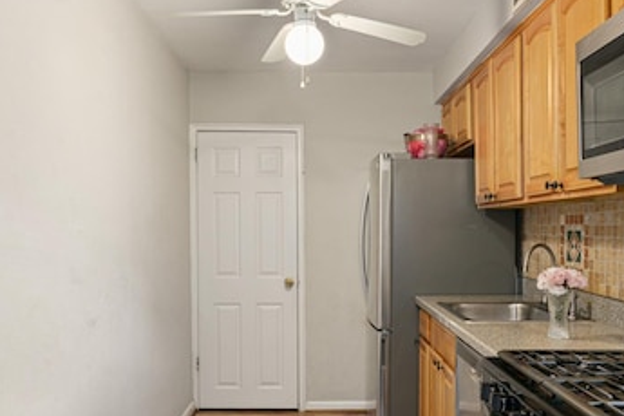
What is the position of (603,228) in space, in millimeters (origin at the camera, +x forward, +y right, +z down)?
(2657, 1242, 88)

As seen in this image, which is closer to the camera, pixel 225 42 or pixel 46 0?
pixel 46 0

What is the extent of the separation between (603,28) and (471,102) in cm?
191

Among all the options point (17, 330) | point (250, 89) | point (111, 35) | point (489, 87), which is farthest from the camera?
point (250, 89)

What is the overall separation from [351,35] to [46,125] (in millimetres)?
2088

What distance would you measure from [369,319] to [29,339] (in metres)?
2.38

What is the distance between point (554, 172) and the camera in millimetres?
2408

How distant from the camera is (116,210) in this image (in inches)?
109

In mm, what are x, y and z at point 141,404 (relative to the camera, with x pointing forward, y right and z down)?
(3121, -885, 1017)

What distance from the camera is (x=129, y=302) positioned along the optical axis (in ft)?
9.60

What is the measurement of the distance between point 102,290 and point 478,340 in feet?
5.06

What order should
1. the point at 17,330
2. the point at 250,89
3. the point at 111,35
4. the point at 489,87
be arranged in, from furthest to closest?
the point at 250,89
the point at 489,87
the point at 111,35
the point at 17,330

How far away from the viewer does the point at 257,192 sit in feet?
14.7

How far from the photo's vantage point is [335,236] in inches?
177

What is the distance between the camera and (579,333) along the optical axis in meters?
2.43

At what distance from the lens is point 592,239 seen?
9.04 ft

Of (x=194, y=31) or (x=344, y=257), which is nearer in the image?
(x=194, y=31)

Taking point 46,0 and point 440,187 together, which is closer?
point 46,0

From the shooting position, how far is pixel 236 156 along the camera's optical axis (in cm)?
446

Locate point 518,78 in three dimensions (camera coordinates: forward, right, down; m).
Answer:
(2.82, 0.94, -0.59)

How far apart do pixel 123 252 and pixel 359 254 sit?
205 centimetres

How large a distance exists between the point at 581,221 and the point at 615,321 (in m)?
0.53

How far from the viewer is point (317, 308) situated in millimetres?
4495
